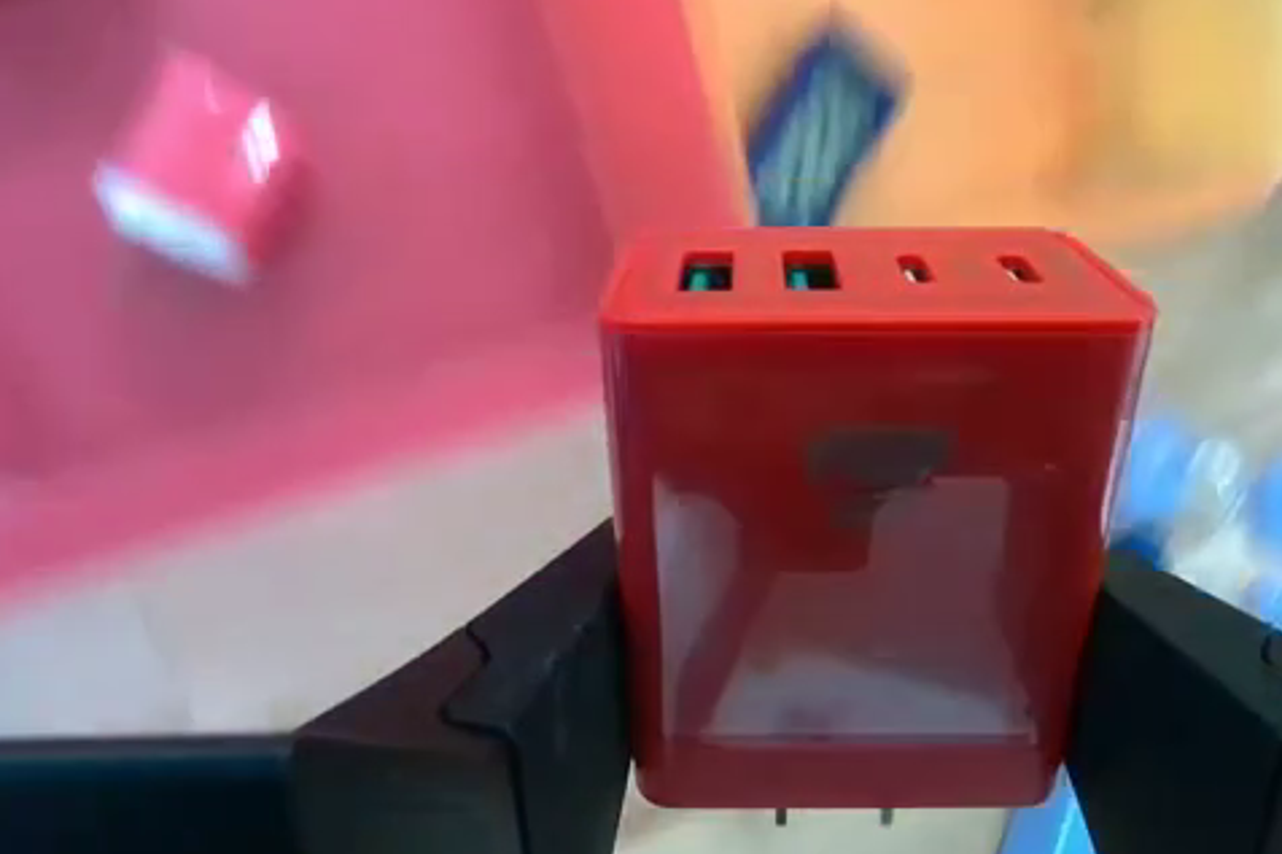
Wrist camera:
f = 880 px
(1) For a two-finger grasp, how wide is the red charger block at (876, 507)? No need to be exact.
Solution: About 0.04 meters across.
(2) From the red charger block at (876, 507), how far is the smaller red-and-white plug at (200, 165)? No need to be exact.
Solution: 0.19 meters
